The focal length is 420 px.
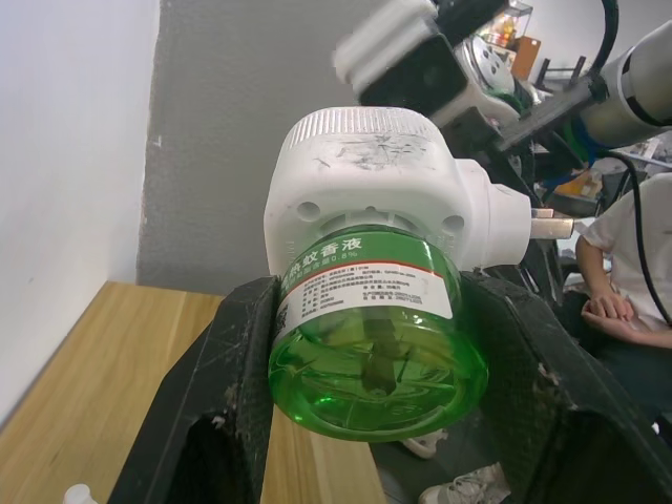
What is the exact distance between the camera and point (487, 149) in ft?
0.61

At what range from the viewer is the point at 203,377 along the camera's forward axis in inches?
2.45

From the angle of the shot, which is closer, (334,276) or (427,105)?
(334,276)

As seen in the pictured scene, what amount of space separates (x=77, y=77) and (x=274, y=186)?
34.0 centimetres

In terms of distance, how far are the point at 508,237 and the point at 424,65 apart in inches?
2.96

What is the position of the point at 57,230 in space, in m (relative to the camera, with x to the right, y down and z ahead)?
(-0.236, -0.016, 0.348)

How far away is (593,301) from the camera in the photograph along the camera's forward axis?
3.432 ft

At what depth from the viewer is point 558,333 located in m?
0.07

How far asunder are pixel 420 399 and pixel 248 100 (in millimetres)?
562

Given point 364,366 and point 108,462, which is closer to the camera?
point 364,366

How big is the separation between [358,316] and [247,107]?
1.839 ft

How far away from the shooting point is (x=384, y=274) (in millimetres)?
75

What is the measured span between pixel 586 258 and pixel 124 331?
3.592ft

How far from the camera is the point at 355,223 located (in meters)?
0.10

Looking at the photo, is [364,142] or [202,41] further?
[202,41]

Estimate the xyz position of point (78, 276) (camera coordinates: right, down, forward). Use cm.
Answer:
(-26.0, 2.8, 41.5)

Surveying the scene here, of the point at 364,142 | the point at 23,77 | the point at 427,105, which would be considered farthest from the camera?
the point at 23,77

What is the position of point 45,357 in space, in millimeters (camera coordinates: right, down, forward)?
(-256, 96, 361)

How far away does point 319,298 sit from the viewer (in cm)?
7.4

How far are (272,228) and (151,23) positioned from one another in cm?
52.9

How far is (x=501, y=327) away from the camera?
72 mm

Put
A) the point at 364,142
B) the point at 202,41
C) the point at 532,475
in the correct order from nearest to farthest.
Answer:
the point at 532,475, the point at 364,142, the point at 202,41

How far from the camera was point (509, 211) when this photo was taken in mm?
126
